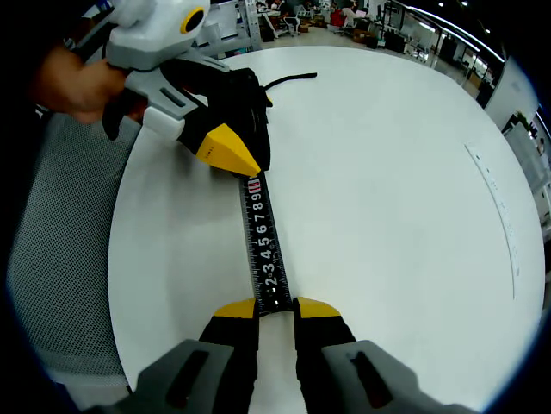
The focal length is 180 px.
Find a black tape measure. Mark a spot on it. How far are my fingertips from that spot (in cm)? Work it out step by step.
Where the fingertips would meet: at (283, 296), depth: about 12.5 cm
Black tape measure: at (270, 286), depth: about 11.3 cm
Forward = object depth - fingertip depth = 11.3 - 12.5 = -1.2 cm
Right of the fingertips: about -0.9 cm
Down from the fingertips: about -1.4 cm
Straight-line distance = sqrt(forward^2 + right^2 + down^2) = sqrt((-1.2)^2 + (-0.9)^2 + (-1.4)^2) = 2.1 cm
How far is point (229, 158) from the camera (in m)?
0.121
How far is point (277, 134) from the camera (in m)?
0.189
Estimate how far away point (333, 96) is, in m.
0.218
